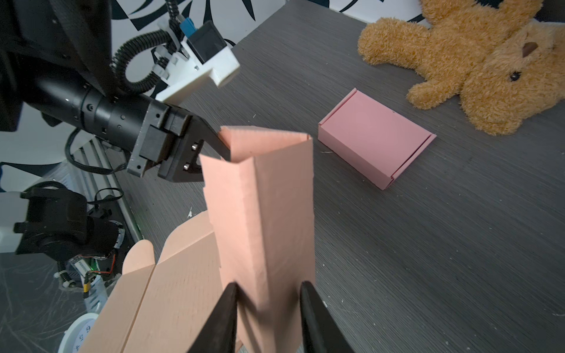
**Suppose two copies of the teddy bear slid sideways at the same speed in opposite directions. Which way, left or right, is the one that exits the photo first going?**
Right

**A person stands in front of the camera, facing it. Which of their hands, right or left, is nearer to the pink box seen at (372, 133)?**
Left

